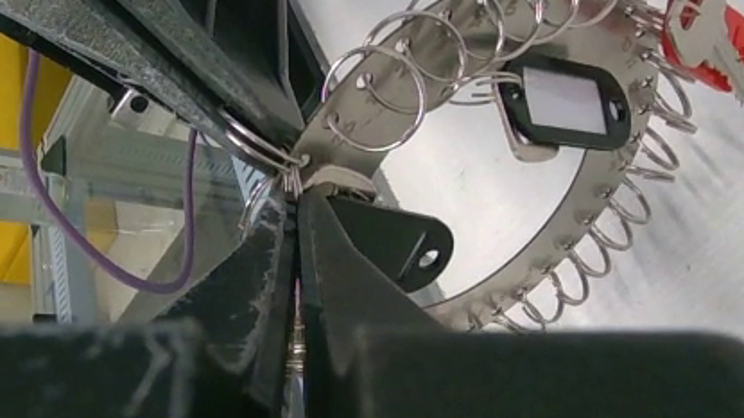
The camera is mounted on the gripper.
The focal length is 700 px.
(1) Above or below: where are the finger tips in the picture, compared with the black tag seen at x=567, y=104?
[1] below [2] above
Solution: [1] below
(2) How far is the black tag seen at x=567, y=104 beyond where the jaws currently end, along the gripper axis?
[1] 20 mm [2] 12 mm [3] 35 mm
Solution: [3] 35 mm
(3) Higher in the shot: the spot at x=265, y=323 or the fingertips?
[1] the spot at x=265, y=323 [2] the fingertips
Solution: [2] the fingertips
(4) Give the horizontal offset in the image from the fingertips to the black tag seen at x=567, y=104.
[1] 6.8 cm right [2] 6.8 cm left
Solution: [1] 6.8 cm right
